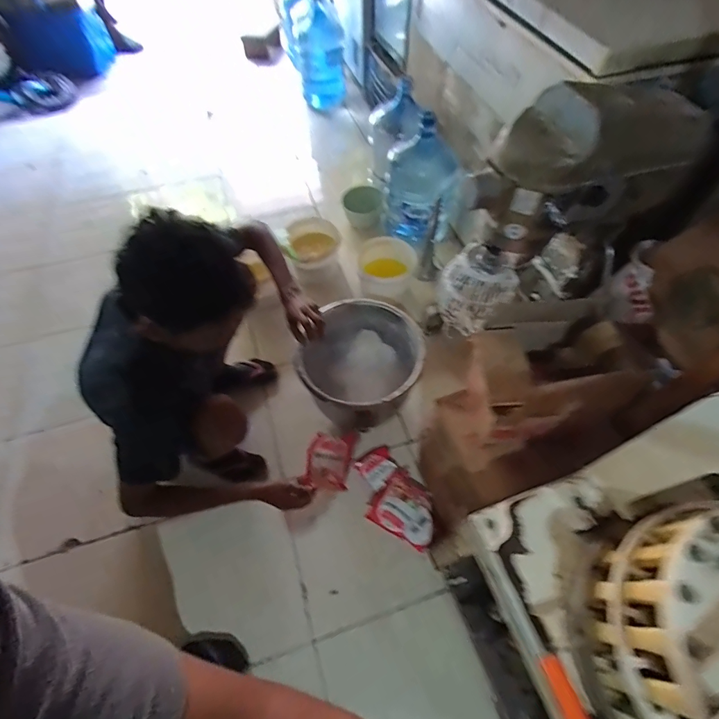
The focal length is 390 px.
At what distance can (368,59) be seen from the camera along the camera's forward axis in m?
2.08

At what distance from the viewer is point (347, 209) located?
1.67 meters

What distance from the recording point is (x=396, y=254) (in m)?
1.42

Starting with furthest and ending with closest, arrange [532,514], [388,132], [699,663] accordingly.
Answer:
[388,132] > [532,514] > [699,663]

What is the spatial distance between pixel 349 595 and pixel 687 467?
86.5cm

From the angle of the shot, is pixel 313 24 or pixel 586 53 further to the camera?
pixel 313 24

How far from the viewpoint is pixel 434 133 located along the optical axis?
4.530 feet

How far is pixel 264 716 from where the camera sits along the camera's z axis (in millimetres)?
196

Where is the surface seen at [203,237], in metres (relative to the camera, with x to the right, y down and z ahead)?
(-0.231, -0.182, 0.578)

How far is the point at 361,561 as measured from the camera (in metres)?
1.05

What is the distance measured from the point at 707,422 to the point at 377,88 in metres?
2.40

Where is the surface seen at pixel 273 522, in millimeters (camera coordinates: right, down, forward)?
(-244, 465, 1109)

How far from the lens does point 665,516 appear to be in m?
0.47

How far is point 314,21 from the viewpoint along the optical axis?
6.977 ft

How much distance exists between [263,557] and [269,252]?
82.1 cm

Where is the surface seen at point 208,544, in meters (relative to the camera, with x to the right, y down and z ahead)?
(-0.419, 0.514, 1.082)

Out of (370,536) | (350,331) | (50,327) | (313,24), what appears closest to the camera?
(370,536)

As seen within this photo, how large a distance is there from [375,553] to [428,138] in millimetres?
1382

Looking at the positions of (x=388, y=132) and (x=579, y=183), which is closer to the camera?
(x=579, y=183)

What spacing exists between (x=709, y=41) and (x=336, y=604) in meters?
1.59

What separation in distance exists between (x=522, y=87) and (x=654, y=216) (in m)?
0.65

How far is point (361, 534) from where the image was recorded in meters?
1.08

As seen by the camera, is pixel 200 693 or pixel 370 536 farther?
pixel 370 536
